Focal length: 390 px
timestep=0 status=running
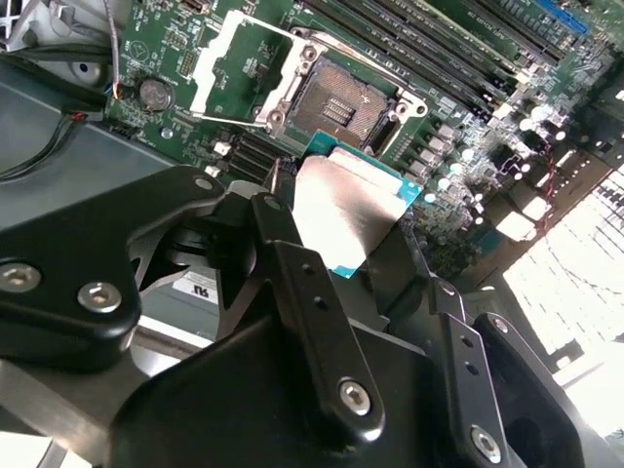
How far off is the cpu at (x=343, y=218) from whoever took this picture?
14.9 cm
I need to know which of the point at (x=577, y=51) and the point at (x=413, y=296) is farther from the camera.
the point at (x=577, y=51)
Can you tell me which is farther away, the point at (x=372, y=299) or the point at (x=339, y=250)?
the point at (x=372, y=299)
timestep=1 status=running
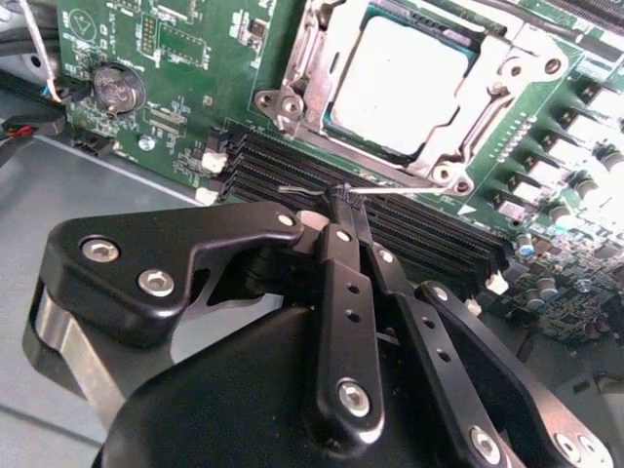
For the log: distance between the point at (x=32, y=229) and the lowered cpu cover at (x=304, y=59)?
13.3 cm
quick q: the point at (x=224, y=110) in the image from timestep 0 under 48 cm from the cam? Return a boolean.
true
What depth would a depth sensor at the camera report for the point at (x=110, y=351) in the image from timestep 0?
6.0 cm
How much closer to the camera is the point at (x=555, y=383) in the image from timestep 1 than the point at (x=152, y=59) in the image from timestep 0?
5.3 cm
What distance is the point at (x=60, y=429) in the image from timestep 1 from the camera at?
11.5 cm
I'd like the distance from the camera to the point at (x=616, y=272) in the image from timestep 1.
18.1 cm
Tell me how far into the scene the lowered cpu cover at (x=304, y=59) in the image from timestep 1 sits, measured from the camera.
14.6 cm
